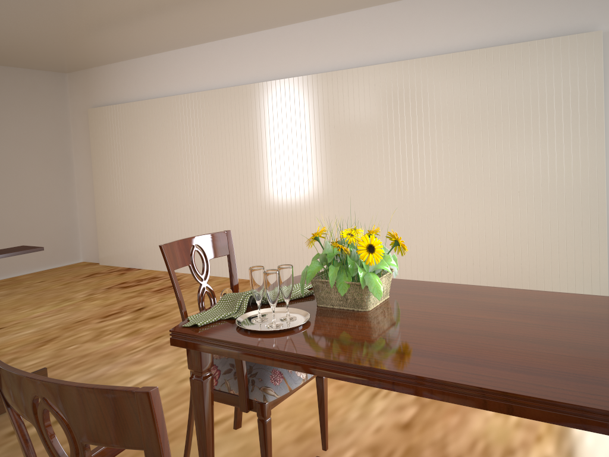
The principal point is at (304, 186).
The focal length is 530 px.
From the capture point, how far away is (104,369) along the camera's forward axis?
3149 mm

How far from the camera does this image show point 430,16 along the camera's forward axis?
4219mm

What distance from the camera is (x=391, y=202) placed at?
4437mm

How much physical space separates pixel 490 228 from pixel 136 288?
337cm

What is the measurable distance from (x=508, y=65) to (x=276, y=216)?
8.04 ft

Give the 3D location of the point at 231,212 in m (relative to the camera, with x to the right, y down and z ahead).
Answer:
(-0.75, 0.26, 5.39)

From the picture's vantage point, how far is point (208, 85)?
18.1 feet

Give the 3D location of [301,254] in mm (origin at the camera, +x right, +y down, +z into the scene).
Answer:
(-25, 641, 4963)

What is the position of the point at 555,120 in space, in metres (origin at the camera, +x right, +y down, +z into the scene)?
(1.78, -0.47, 3.73)

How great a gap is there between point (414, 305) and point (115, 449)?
856mm

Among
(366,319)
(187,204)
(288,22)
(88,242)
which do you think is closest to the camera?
(366,319)

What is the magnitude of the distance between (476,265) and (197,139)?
3.08 metres

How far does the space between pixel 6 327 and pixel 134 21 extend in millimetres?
2703

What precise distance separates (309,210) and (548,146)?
209 centimetres

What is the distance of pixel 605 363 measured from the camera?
104cm

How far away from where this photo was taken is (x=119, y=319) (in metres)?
4.18

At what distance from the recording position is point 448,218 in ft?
13.7

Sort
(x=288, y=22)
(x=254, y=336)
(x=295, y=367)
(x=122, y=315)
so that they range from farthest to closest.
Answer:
(x=288, y=22) > (x=122, y=315) > (x=254, y=336) > (x=295, y=367)

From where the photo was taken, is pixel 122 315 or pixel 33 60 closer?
pixel 122 315

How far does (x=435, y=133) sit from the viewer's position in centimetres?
420

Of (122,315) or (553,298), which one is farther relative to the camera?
(122,315)

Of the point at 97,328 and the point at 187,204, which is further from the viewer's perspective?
the point at 187,204

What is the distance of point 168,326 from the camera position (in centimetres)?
392
